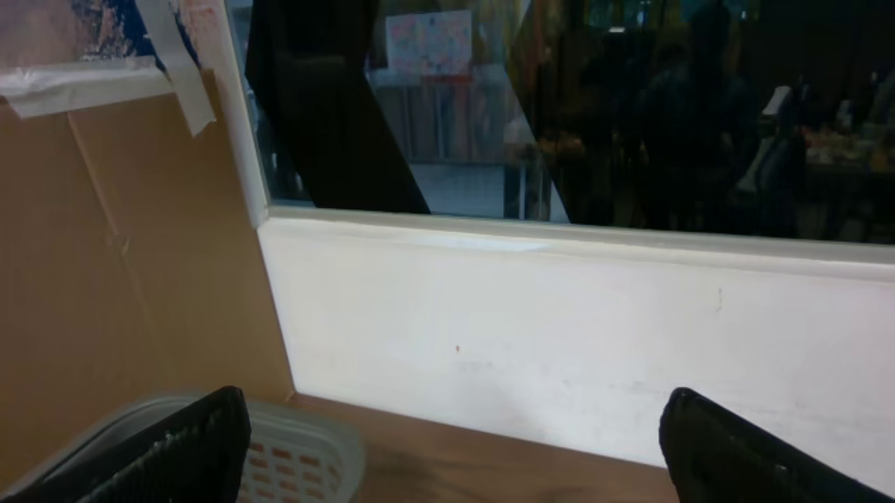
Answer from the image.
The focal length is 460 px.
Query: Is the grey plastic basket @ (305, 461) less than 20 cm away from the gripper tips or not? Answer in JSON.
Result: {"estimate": false}
